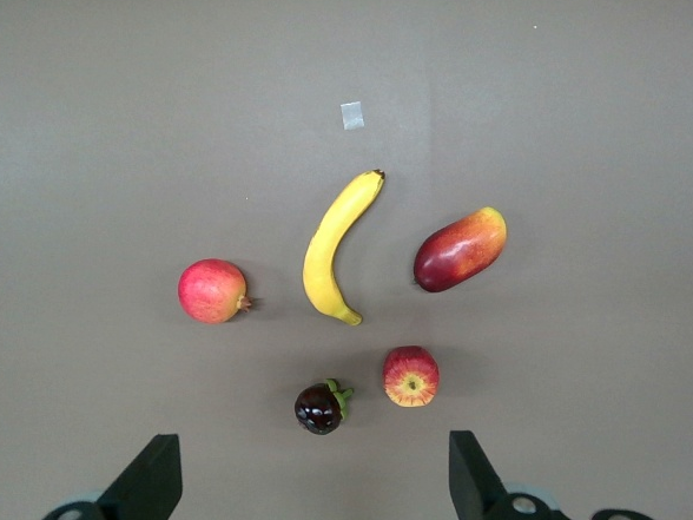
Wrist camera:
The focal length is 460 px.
Measured from the camera, the spot at pixel <238, 413> is 23.9 inches away.
The distance separating the spot at pixel <301, 334> and the spot at pixel <266, 356> is roughly 2.2 inches.
The range from the camera to the spot at pixel <312, 287> is 21.3 inches.
The 3D distance between the spot at pixel <222, 289> and the spot at pixel <513, 221> comes to 13.9 inches.
The actual distance between the spot at pixel <238, 413> and the spot at pixel <632, 467> is close to 20.4 inches.
